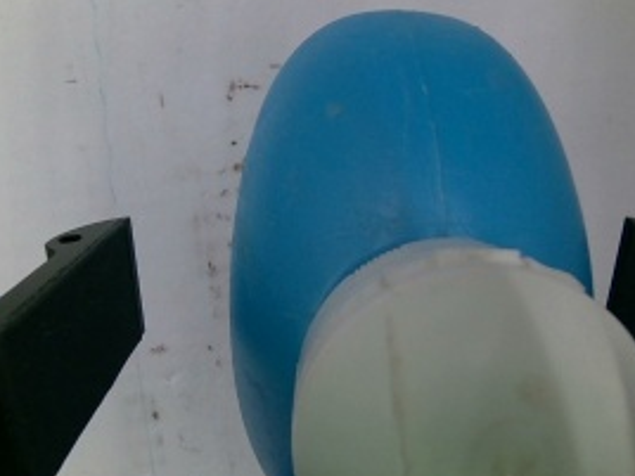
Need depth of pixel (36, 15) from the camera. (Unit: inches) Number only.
8.6
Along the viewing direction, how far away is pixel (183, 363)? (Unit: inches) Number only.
9.4
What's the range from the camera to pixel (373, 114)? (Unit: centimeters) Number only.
6.8
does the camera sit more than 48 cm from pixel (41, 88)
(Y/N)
N
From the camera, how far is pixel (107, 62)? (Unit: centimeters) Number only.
22.2
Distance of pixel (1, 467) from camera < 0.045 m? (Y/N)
N
